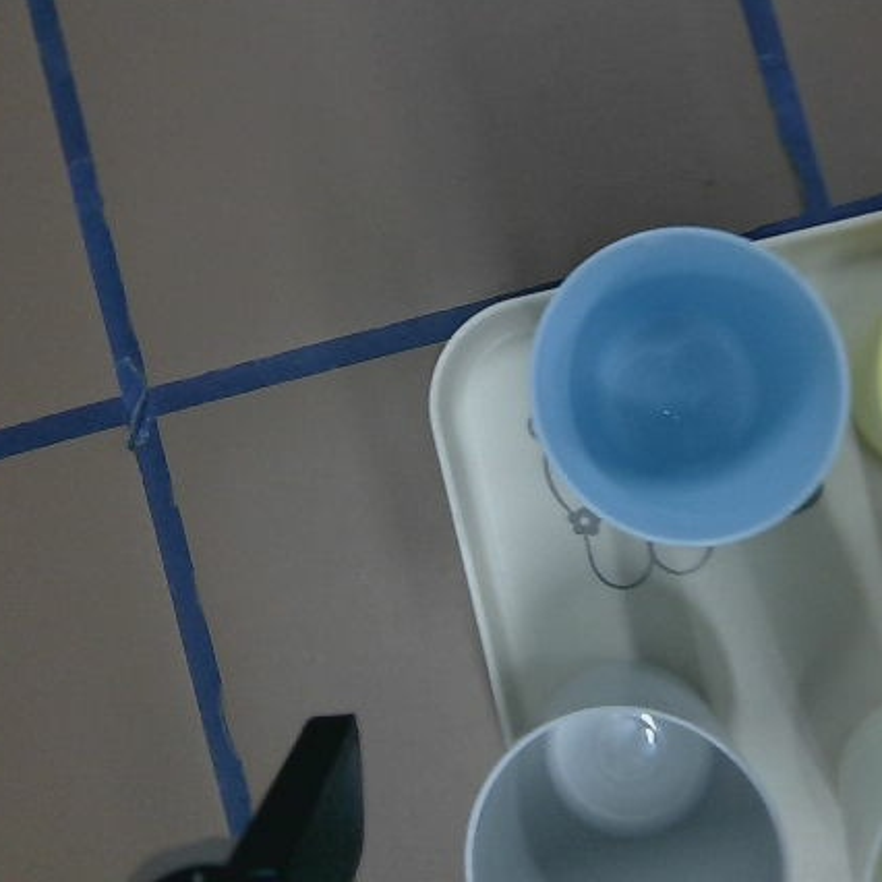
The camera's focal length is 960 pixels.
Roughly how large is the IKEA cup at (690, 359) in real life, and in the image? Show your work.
True size ~ 7.5 cm
Endpoints: (690, 228), (690, 545)
Size in pixels = 545 - 228 = 317 px
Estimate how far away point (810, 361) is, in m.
0.23
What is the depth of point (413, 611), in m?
0.31
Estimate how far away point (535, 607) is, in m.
0.31
